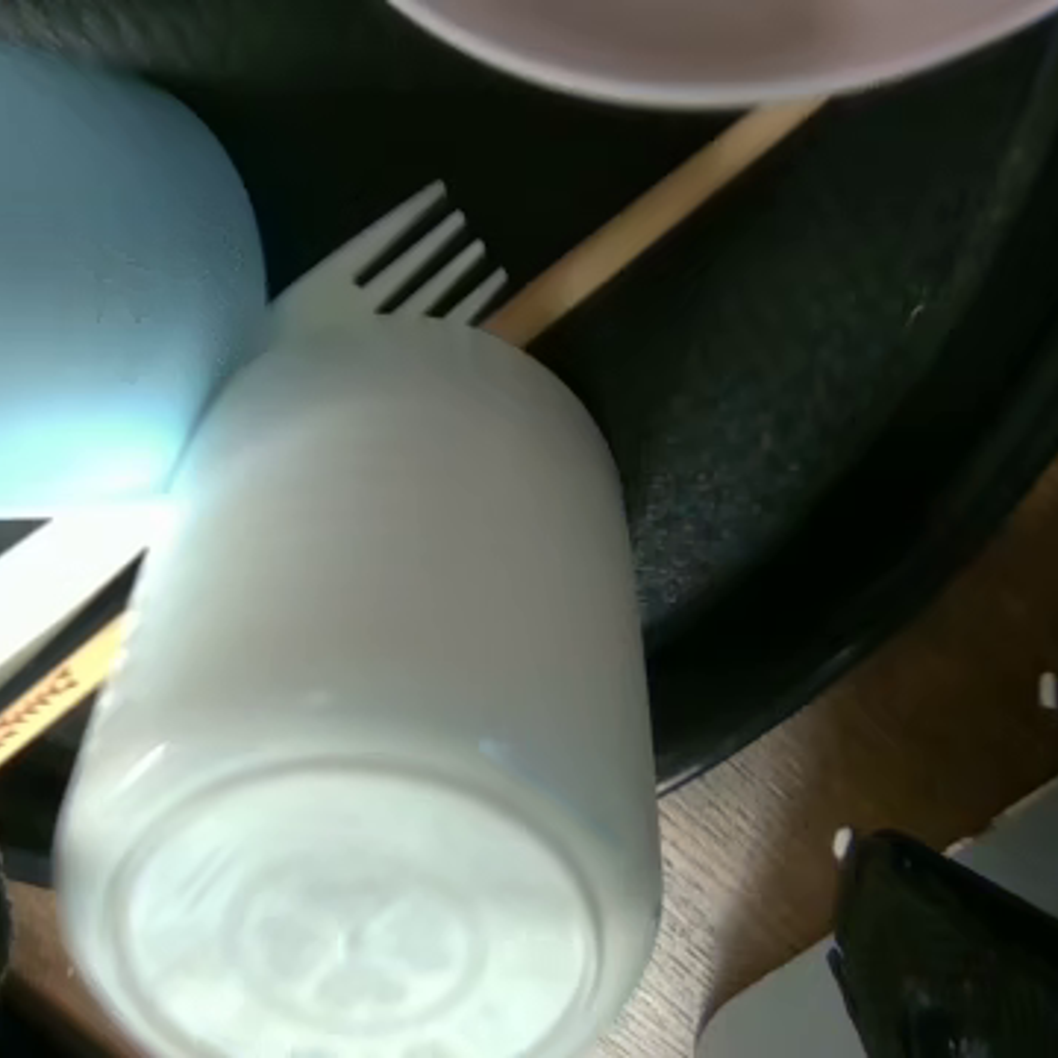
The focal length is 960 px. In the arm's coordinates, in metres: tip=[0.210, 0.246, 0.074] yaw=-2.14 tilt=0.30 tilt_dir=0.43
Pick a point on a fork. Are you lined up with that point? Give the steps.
Fork: at (80, 589)
Where the gripper would land: (421, 877)
Gap right in the image ≈ -0.090 m
Gap up in the image ≈ -0.003 m
Image right, in the arm's axes = (cos(yaw), sin(yaw)) = (cos(-2.14), sin(-2.14)) = (-0.539, -0.842)
Image up, in the arm's axes = (-sin(yaw), cos(yaw)) = (0.842, -0.539)
Move = gap right * image right + gap up * image up = -0.090 * (-0.539, -0.842) + (-0.003) * (0.842, -0.539) = (0.046, 0.077) m
Goal = tip + move = (0.210, 0.246) + (0.046, 0.077) = (0.256, 0.323) m
Distance to move = sqrt(0.046^2 + 0.077^2) = 0.090 m
Lined up (within 0.02 m)? 0.090 >= 0.02, so no
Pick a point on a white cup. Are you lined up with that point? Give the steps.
White cup: at (377, 677)
Where the gripper would land: (421, 877)
Gap right in the image ≈ -0.003 m
Gap up in the image ≈ 0.024 m
Image right, in the arm's axes = (cos(yaw), sin(yaw)) = (cos(-2.14), sin(-2.14)) = (-0.539, -0.842)
Image up, in the arm's axes = (-sin(yaw), cos(yaw)) = (0.842, -0.539)
Move = gap right * image right + gap up * image up = -0.003 * (-0.539, -0.842) + 0.024 * (0.842, -0.539) = (0.022, -0.010) m
Goal = tip + move = (0.210, 0.246) + (0.022, -0.010) = (0.232, 0.236) m
Distance to move = sqrt(0.022^2 + (-0.010)^2) = 0.024 m
Lined up (within 0.02 m)? 0.024 >= 0.02, so no
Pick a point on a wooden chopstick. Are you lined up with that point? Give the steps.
Wooden chopstick: at (668, 204)
Where the gripper would land: (421, 877)
Gap right in the image ≈ 0.017 m
Gap up in the image ≈ 0.068 m
Image right, in the arm's axes = (cos(yaw), sin(yaw)) = (cos(-2.14), sin(-2.14)) = (-0.539, -0.842)
Image up, in the arm's axes = (-sin(yaw), cos(yaw)) = (0.842, -0.539)
Move = gap right * image right + gap up * image up = 0.017 * (-0.539, -0.842) + 0.068 * (0.842, -0.539) = (0.048, -0.051) m
Goal = tip + move = (0.210, 0.246) + (0.048, -0.051) = (0.258, 0.195) m
Distance to move = sqrt(0.048^2 + (-0.051)^2) = 0.070 m
Lined up (within 0.02 m)? 0.070 >= 0.02, so no
